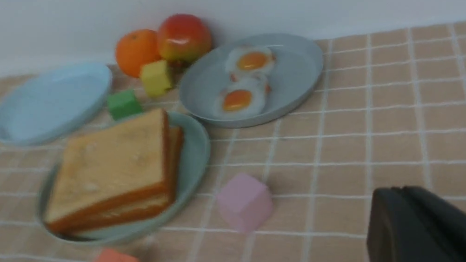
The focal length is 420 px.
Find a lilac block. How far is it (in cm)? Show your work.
Position in the image: (244, 199)
Endpoints: (226, 184), (264, 221)
Span in the image = √((264 − 226)² + (221 − 184)²) = 53 px
True span ≈ 4.6 cm
Distance = focal length × true span ÷ span in the image = 420 × 4.6 ÷ 53 = 36.5 cm
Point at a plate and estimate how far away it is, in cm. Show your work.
Position in the image: (296, 73)
Endpoints: (182, 103), (322, 59)
Span in the image = √((322 − 182)² + (103 − 59)²) = 147 px
True span ≈ 18.3 cm
Distance = focal length × true span ÷ span in the image = 420 × 18.3 ÷ 147 = 52.3 cm
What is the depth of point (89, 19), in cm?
66.7
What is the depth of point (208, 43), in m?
0.594
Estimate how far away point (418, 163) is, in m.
0.380
